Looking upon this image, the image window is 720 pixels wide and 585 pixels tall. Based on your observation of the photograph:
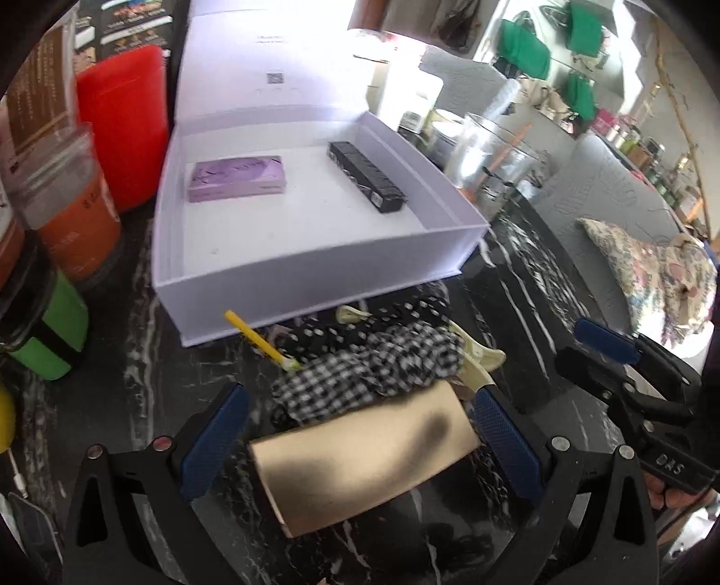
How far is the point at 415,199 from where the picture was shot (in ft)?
0.826

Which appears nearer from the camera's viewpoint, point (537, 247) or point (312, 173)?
point (312, 173)

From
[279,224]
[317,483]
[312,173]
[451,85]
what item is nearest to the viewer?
[317,483]

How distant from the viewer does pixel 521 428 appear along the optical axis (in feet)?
0.238

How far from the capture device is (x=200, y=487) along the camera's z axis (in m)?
0.062

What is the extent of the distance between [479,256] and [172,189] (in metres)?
0.281

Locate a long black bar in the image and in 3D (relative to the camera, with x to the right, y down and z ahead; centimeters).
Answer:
(367, 177), at (0.9, -12.2, 24.4)

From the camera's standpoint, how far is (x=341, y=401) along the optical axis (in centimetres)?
10.7

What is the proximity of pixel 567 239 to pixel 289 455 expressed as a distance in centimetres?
61.3

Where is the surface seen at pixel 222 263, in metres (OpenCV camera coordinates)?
(-0.096, -0.029, 0.178)

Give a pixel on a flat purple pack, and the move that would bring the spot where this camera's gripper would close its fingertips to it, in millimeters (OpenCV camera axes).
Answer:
(237, 179), offset (-105, -144, 77)

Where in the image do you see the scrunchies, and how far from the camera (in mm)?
(374, 365), 111 mm

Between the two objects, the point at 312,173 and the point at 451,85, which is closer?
the point at 312,173

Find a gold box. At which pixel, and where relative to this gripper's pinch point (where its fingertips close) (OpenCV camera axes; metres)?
(365, 468), offset (0.003, 0.033, -0.031)

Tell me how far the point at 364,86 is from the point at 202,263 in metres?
0.337

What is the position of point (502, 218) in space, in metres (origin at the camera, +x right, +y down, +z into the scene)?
(0.191, -0.115, 0.319)

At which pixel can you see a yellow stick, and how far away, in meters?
[259,340], 0.108 meters

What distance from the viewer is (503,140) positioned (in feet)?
0.613

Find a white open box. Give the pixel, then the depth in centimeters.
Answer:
(315, 252), 13.2 centimeters

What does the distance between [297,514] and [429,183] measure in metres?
0.260

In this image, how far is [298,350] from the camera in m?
0.124

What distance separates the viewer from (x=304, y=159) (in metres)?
0.273

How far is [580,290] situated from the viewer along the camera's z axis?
11.40 inches
